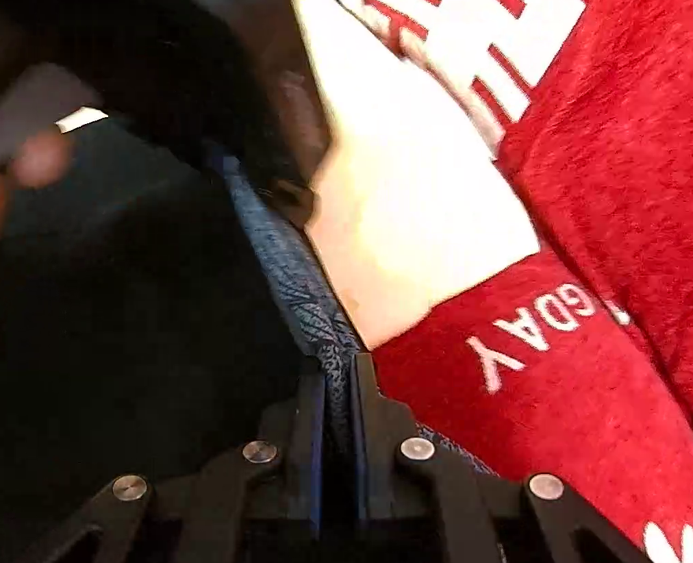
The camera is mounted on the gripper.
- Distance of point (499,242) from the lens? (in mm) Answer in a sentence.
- Its depth is about 278 millimetres.
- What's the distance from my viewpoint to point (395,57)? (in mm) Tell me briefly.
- 377 millimetres or so.
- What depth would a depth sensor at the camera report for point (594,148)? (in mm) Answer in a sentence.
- I'd say 262 millimetres.
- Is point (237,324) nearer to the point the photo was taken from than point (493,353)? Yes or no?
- yes
